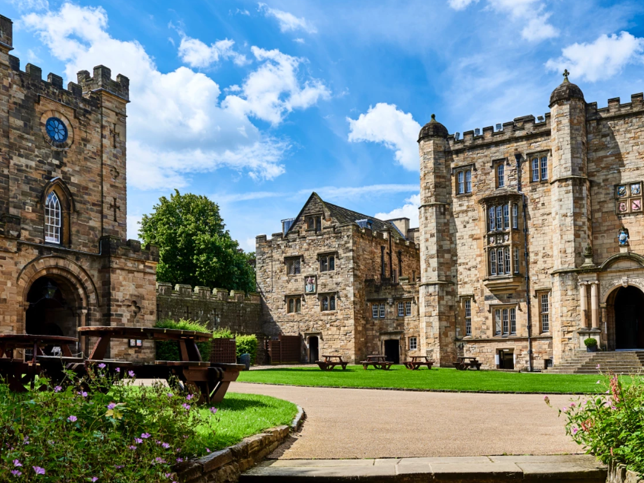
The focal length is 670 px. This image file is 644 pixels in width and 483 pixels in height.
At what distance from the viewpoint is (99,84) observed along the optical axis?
2873 cm

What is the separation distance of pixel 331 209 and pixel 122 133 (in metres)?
15.7

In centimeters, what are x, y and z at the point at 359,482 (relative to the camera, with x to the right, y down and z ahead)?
(39, 243, 675)

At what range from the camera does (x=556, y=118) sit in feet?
97.5

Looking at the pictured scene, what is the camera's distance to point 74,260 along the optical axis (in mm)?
25893

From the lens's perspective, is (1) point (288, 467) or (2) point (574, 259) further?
(2) point (574, 259)

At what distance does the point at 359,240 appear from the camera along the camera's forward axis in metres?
41.0

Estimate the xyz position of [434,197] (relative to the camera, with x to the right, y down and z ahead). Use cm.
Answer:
(570, -223, 3369)

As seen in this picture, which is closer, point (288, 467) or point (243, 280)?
point (288, 467)

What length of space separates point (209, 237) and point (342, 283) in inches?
410

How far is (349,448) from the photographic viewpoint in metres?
8.73

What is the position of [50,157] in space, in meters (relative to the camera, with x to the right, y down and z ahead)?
(-10.06, -3.15, 26.40)

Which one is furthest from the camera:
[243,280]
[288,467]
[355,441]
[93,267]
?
[243,280]

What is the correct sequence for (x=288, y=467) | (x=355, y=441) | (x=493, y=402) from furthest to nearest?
(x=493, y=402) > (x=355, y=441) > (x=288, y=467)

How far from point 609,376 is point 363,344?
107ft

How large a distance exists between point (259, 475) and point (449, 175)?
28.4 meters

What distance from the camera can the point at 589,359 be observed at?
2700 cm

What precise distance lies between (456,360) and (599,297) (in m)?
8.12

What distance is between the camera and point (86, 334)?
11.5 meters

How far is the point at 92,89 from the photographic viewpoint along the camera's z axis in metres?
28.7

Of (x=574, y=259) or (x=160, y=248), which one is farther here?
(x=160, y=248)

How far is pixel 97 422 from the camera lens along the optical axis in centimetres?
541

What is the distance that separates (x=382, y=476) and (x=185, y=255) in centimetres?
4055
